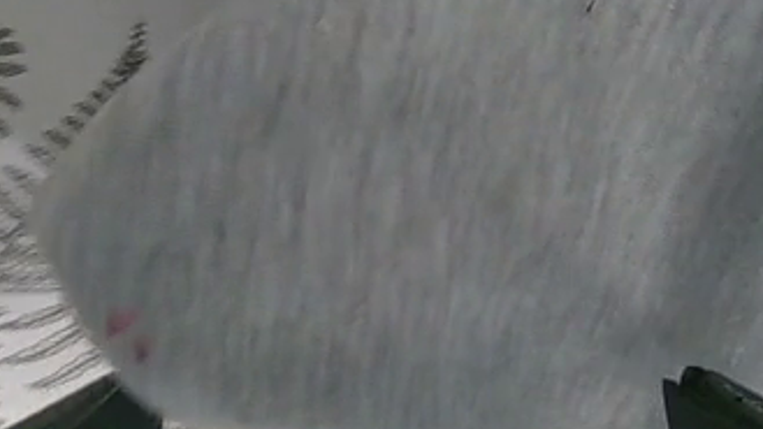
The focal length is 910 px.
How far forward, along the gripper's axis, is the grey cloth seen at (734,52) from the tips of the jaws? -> The grey cloth seen at (734,52) is 2.6 centimetres ahead.
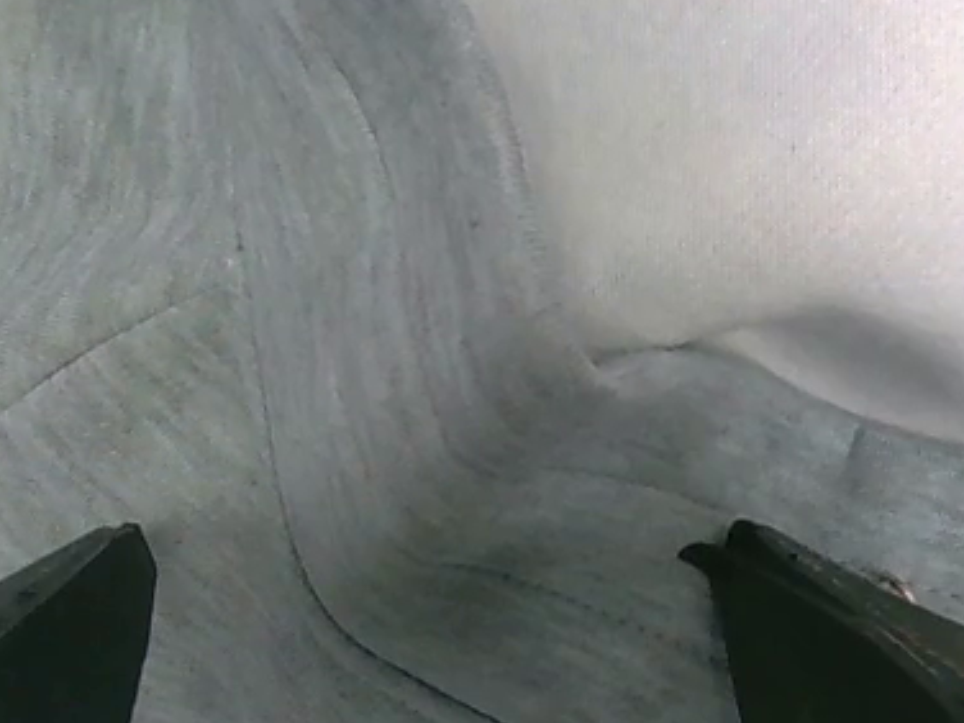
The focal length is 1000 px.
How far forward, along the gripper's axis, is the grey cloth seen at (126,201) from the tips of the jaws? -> The grey cloth seen at (126,201) is 4.1 centimetres ahead.
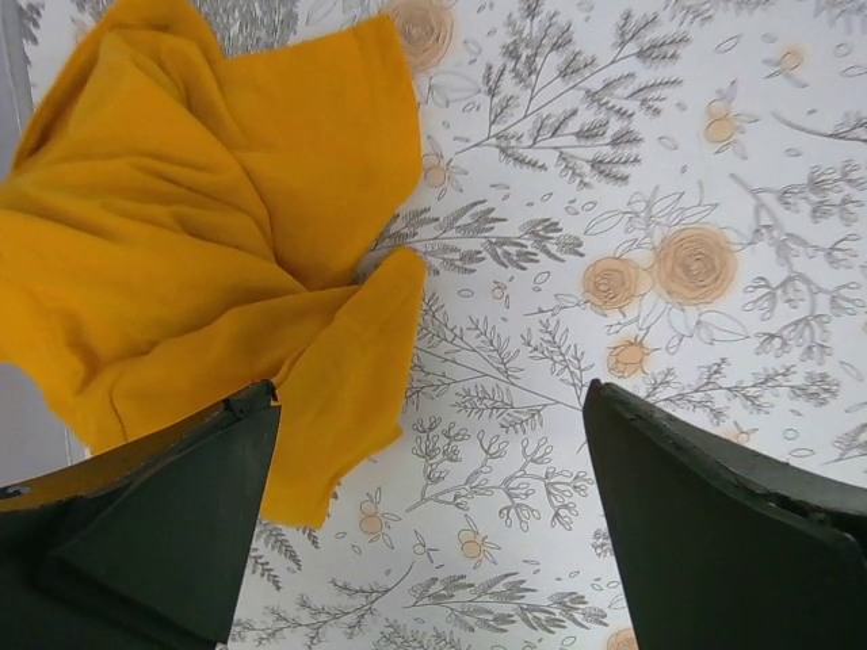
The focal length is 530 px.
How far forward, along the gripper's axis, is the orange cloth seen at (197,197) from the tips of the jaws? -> The orange cloth seen at (197,197) is 11.7 centimetres ahead.
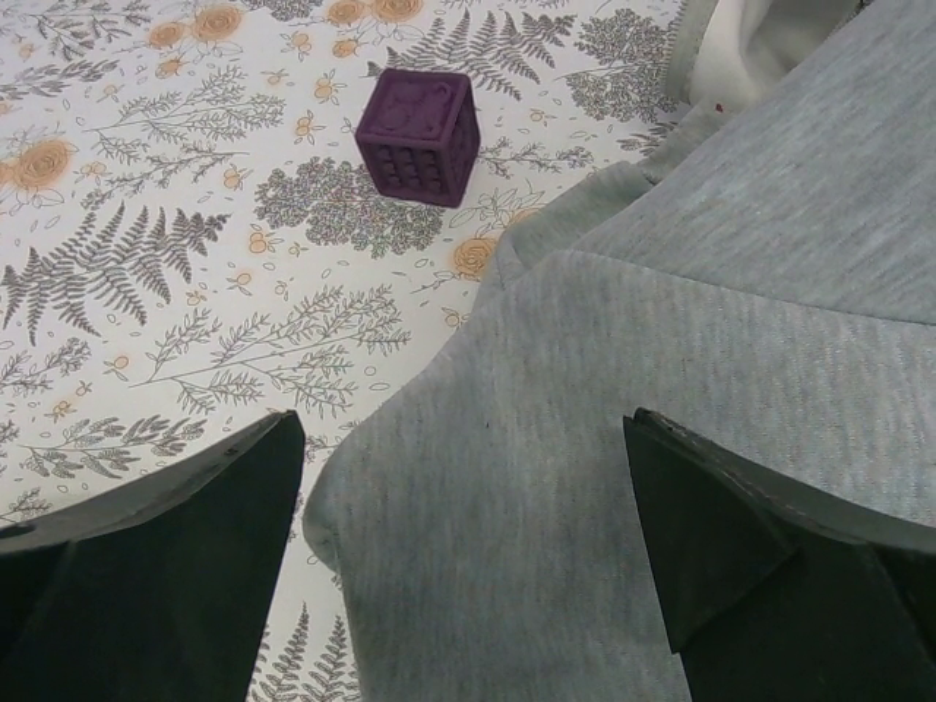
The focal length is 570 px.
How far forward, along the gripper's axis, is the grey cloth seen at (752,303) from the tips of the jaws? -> The grey cloth seen at (752,303) is 2.8 centimetres ahead.
